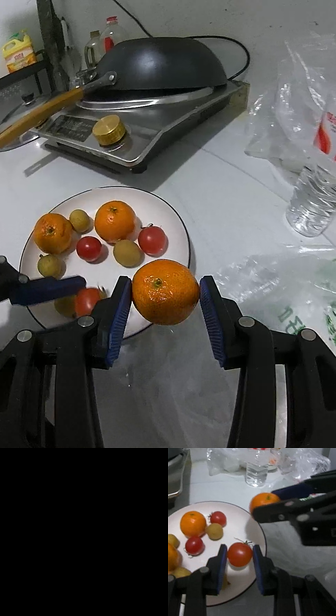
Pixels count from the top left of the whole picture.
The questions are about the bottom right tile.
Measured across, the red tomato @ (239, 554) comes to 2.9 centimetres.
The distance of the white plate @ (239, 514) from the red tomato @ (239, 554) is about 9.5 centimetres.
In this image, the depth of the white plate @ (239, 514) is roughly 20.1 centimetres.
